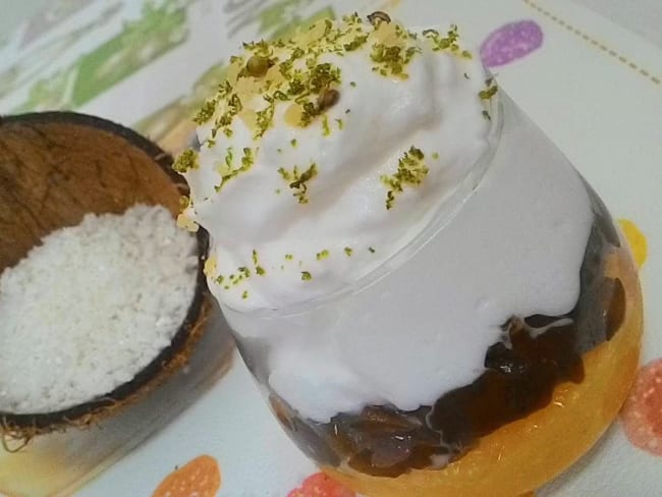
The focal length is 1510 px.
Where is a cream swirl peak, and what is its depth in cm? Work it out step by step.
Position in the image: (331, 155)
Edges: (206, 268), (459, 45)
Size in pixels = √((459 - 206)² + (268 - 45)²) = 337 px
Physical size ≈ 6.8 cm
Depth = focal length × physical size / size in pixels = 1510 × 6.8 / 337 = 30.5 cm
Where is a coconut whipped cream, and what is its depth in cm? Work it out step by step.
Position in the image: (379, 219)
Edges: (205, 109), (562, 314)
Size in pixels = √((562 - 205)² + (314 - 109)²) = 412 px
Physical size ≈ 8.3 cm
Depth = focal length × physical size / size in pixels = 1510 × 8.3 / 412 = 30.4 cm
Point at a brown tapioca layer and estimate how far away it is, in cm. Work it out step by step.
Position in the image: (495, 387)
Edges: (336, 466), (636, 280)
Size in pixels = √((636 - 336)² + (466 - 280)²) = 353 px
Physical size ≈ 7.4 cm
Depth = focal length × physical size / size in pixels = 1510 × 7.4 / 353 = 31.7 cm
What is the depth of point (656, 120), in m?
0.410
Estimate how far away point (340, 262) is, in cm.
30.0
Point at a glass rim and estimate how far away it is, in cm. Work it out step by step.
Position in the image: (414, 242)
Edges: (265, 320), (503, 120)
Size in pixels = √((503 - 265)² + (320 - 120)²) = 311 px
Physical size ≈ 6.2 cm
Depth = focal length × physical size / size in pixels = 1510 × 6.2 / 311 = 30.1 cm
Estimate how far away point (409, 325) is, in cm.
30.4
